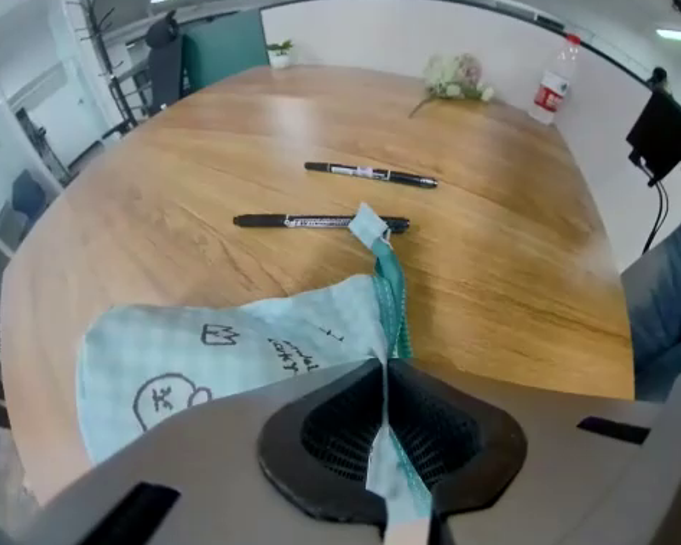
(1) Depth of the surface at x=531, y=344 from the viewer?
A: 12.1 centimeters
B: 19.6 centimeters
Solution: A
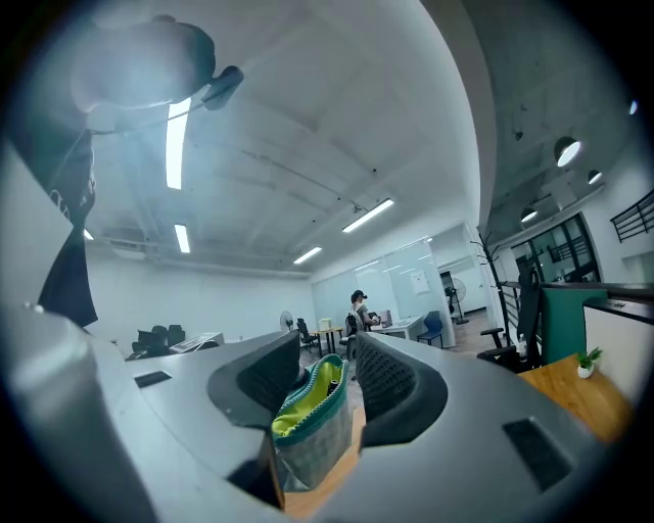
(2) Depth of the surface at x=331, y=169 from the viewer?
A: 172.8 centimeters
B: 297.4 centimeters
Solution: B
